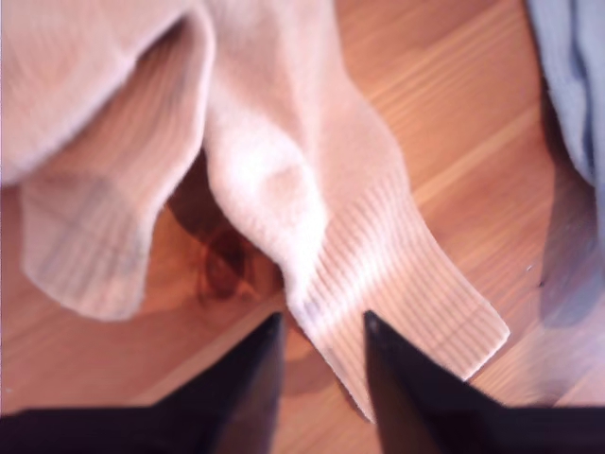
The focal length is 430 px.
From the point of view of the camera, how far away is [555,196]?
0.653 feet

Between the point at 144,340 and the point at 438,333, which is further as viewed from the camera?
the point at 438,333

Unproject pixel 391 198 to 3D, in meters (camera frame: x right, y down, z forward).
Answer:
(0.032, -0.013, 0.166)

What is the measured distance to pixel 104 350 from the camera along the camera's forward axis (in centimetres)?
15.2

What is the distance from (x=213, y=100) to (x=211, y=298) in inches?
2.80

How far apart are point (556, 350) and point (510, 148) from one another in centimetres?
10.4

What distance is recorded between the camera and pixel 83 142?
132mm

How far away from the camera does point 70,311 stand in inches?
5.78

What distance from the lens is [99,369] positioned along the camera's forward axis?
15.3 cm

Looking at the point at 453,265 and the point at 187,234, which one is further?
the point at 453,265

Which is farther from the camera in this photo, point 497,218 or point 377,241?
point 497,218

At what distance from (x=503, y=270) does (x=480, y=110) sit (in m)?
0.073

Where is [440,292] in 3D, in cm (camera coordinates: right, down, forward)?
(5.5, 2.5, 17.9)

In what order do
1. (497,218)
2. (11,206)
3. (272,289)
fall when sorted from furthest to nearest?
(497,218) > (272,289) > (11,206)

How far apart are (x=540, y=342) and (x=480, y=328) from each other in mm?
52

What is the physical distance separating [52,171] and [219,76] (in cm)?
5.9

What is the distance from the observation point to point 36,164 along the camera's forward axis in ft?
0.423

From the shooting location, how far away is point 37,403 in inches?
5.84

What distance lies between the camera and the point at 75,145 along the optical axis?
0.132m

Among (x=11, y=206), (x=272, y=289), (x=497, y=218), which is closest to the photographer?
(x=11, y=206)

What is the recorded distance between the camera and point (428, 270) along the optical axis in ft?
0.585

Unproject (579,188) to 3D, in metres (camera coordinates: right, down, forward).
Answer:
(0.127, -0.021, 0.203)

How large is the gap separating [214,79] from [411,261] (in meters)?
0.103
